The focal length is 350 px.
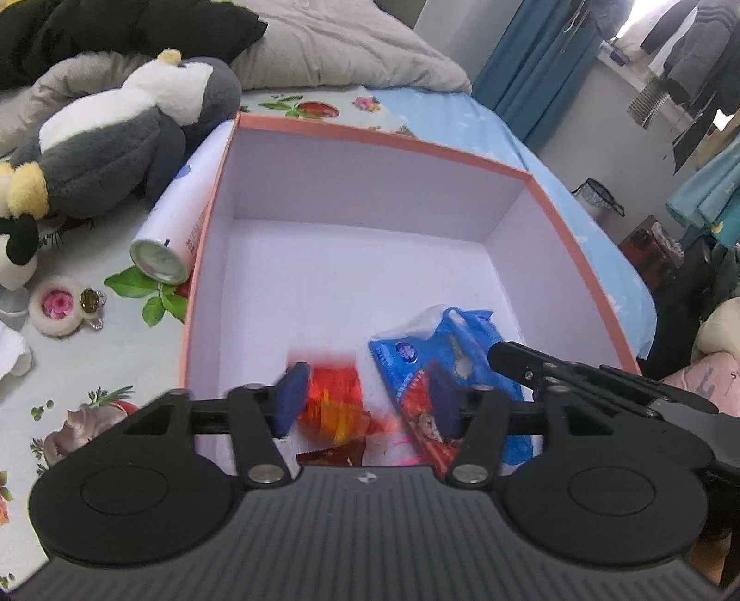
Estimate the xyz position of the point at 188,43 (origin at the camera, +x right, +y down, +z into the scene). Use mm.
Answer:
(-236, -324, 318)

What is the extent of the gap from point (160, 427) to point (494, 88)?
8.126 ft

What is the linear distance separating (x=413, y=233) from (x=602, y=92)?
81.39 inches

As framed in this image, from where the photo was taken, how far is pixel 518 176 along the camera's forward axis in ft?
1.08

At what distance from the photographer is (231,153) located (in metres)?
0.23

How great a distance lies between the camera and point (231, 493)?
0.165 feet

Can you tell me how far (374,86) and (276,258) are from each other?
48.1 cm

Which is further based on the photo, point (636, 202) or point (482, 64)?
point (482, 64)

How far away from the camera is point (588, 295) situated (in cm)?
26.6

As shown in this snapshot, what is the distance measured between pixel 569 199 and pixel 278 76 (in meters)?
0.62

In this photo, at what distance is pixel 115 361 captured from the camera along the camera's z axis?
0.21 metres

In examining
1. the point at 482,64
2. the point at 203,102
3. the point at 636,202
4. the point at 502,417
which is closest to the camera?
the point at 502,417

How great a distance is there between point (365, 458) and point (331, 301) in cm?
13.7

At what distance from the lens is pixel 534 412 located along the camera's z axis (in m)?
0.09

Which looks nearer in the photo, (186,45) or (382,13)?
(186,45)

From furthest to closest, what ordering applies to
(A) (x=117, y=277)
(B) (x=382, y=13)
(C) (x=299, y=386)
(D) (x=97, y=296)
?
(B) (x=382, y=13) > (A) (x=117, y=277) > (D) (x=97, y=296) > (C) (x=299, y=386)

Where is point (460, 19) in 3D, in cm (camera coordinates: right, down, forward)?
(50.6, -151.6, 143.6)

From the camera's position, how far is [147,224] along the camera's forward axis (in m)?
0.23

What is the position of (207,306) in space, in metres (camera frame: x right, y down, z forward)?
(-0.096, 0.009, 0.190)

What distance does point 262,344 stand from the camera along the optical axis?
0.853 feet

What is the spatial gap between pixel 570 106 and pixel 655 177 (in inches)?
27.18

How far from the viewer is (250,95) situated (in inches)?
18.31

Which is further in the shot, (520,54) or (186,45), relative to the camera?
(520,54)
